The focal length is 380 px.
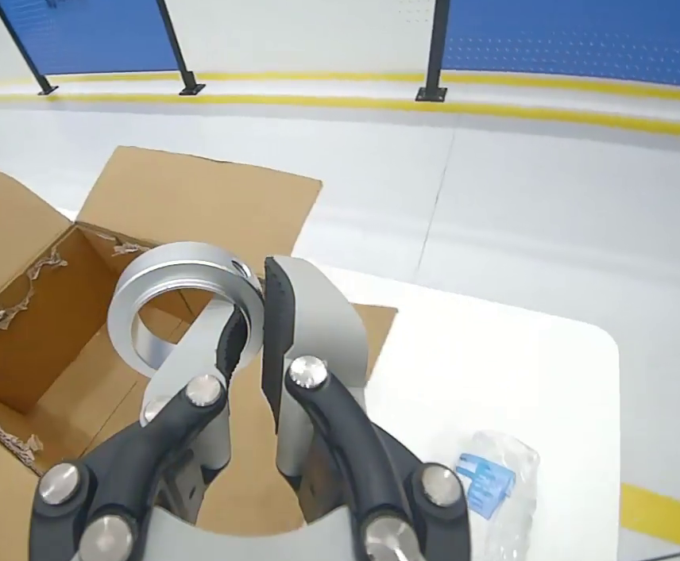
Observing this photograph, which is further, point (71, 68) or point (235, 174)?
point (71, 68)

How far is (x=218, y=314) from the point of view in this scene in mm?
116

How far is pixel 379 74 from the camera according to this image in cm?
211.1

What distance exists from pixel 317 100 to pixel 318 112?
0.124 metres

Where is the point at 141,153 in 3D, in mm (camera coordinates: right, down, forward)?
(-254, -160, 453)

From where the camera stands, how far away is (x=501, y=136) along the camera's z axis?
1.764m

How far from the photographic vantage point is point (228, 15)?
197.9 cm

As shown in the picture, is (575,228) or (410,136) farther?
(410,136)

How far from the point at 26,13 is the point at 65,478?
3304 millimetres

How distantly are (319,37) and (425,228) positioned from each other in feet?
4.307

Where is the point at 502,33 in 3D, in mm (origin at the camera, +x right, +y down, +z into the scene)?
(745, -1121, 1804)

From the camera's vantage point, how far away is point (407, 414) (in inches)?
17.14

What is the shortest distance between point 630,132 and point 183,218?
1969mm

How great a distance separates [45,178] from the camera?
5.783 ft

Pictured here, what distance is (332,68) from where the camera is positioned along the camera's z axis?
214.4 centimetres

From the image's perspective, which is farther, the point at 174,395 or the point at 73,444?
the point at 73,444

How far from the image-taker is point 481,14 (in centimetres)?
176.6
